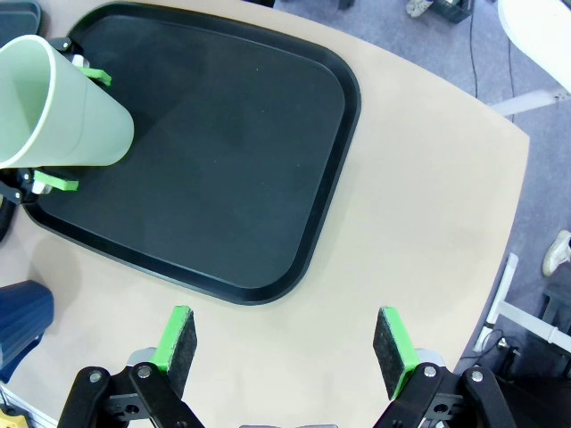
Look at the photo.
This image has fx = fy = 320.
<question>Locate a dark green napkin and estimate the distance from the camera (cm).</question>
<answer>I can't answer that: there isn't a dark green napkin in the photo.</answer>
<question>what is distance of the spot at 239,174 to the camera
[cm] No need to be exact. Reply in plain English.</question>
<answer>Looks like 31 centimetres.</answer>
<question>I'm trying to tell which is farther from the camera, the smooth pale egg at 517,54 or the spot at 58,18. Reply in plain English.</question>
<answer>The camera can't see the smooth pale egg from here.</answer>
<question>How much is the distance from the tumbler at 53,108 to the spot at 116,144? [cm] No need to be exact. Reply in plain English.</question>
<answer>Around 13 centimetres.</answer>
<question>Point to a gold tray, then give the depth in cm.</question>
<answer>This image doesn't seem to have a gold tray in it.</answer>
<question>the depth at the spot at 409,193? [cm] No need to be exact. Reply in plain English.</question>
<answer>I'd estimate 33 centimetres.</answer>
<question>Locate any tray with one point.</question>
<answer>222,160</answer>
